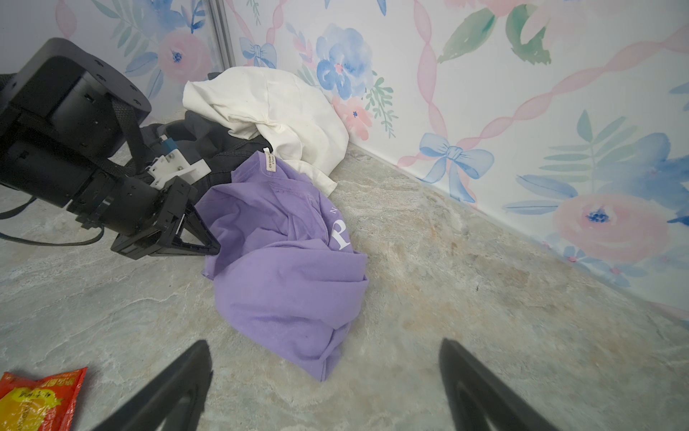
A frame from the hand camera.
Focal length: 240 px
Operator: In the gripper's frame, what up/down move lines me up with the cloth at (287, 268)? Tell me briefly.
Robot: Move 10.2 centimeters down.
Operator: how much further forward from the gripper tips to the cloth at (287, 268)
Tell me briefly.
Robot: I'd say 17.7 centimeters.
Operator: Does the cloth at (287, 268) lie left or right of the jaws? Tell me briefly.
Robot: Left, judging by the image.
